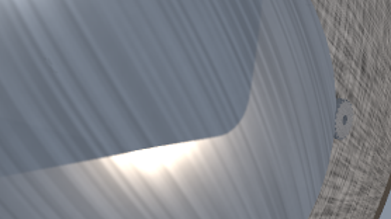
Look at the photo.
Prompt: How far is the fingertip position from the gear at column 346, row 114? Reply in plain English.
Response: From the fingertips, the distance to the gear at column 346, row 114 comes to 209 mm.

